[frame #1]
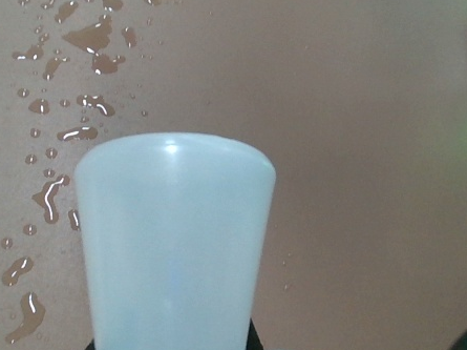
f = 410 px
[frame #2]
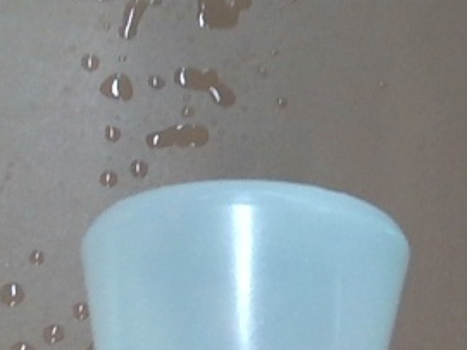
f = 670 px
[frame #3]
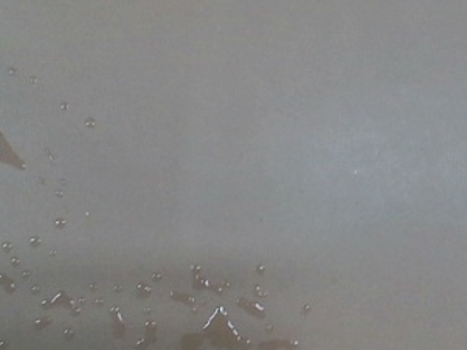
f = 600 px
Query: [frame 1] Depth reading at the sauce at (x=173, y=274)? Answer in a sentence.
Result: Relative to the camera, the sauce at (x=173, y=274) sits at a depth of 4.5 in.
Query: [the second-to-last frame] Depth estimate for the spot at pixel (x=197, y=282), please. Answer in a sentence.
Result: The distance between the lens and the spot at pixel (x=197, y=282) is 4.6 in.
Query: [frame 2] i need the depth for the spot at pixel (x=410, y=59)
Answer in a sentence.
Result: The camera depth at the spot at pixel (x=410, y=59) is 15.5 in.
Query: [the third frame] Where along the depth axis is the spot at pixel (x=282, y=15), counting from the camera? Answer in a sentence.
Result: The distance from the camera to the spot at pixel (x=282, y=15) is 24.4 in.
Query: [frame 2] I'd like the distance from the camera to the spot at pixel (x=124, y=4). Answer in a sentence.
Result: The distance between the camera and the spot at pixel (x=124, y=4) comes out to 15.1 in.
